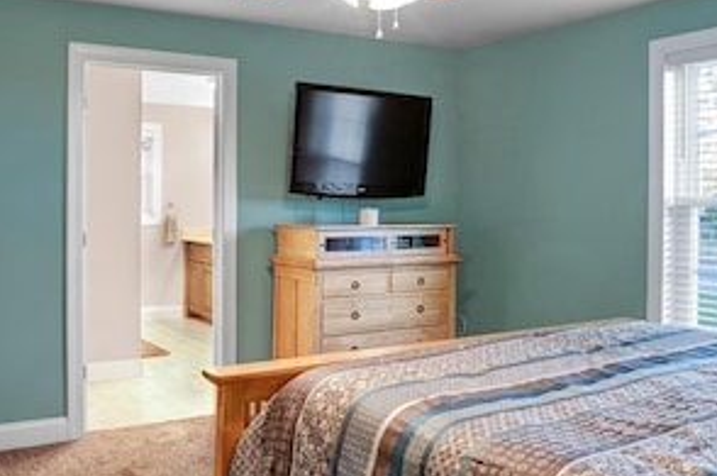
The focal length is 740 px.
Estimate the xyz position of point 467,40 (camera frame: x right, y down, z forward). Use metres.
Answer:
(0.71, -1.34, 5.06)

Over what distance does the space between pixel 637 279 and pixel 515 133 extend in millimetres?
1248

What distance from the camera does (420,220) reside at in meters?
5.24

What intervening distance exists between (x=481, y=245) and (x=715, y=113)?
5.66ft

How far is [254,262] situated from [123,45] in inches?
59.3

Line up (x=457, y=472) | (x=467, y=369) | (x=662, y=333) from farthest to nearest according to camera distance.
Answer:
(x=662, y=333) → (x=467, y=369) → (x=457, y=472)

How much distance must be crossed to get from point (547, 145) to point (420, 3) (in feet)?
4.27

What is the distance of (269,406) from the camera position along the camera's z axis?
7.32 ft

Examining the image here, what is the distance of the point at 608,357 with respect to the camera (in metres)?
2.61

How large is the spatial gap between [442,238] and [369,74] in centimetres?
119

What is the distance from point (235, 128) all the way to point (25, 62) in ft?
4.14

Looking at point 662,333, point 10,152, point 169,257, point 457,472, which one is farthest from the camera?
point 169,257

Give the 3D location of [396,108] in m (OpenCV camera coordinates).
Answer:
(0.23, -0.87, 4.95)

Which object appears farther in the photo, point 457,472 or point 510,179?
point 510,179

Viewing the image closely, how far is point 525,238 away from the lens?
4952mm

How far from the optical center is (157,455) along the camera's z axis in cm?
369

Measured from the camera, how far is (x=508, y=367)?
2.39 m

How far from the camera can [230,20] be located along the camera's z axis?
4.30 m

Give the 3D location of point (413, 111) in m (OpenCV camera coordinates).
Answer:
(0.35, -0.87, 5.04)

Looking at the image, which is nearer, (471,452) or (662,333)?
(471,452)

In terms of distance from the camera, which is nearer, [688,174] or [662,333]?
[662,333]

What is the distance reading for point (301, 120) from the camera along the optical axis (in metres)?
4.54

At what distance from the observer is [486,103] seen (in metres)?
5.20
